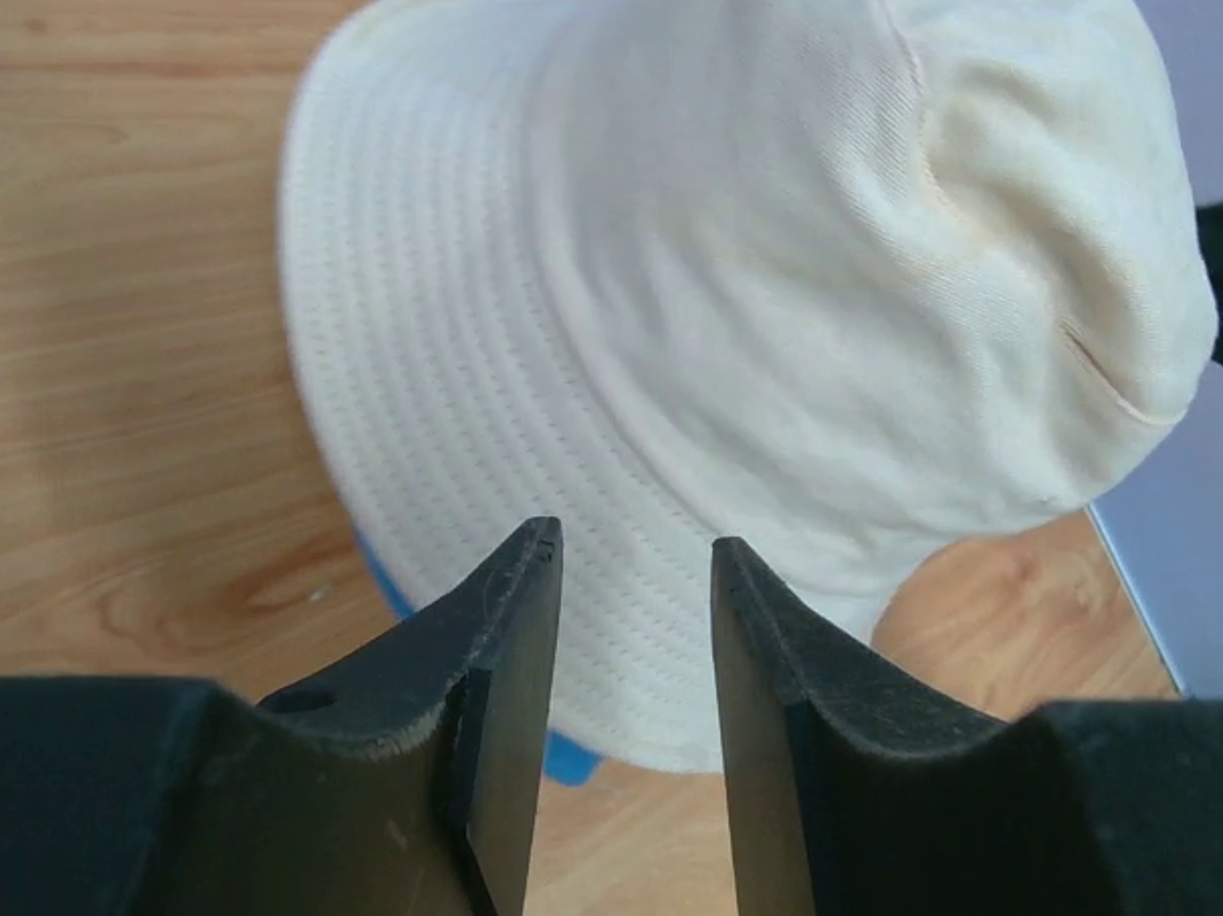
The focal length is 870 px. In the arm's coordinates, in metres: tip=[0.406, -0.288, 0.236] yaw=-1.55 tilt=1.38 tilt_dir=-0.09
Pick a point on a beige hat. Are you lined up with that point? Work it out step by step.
Beige hat: at (739, 251)
Going straight down, the gripper lands at: (336, 720)
Offset right in the image ≈ 0.016 m
Offset up in the image ≈ 0.064 m
Image right, in the arm's axes = (cos(yaw), sin(yaw)) = (cos(-1.55), sin(-1.55)) = (0.021, -1.000)
Image up, in the arm's axes = (-sin(yaw), cos(yaw)) = (1.000, 0.021)
Move = offset right · image right + offset up · image up = 0.016 · (0.021, -1.000) + 0.064 · (1.000, 0.021) = (0.064, -0.015) m
Goal = tip + move = (0.406, -0.288) + (0.064, -0.015) = (0.470, -0.303) m
Distance to move = √(0.064² + (-0.015)²) = 0.066 m
Lined up (within 0.02 m)? 0.066 ≥ 0.02, so no
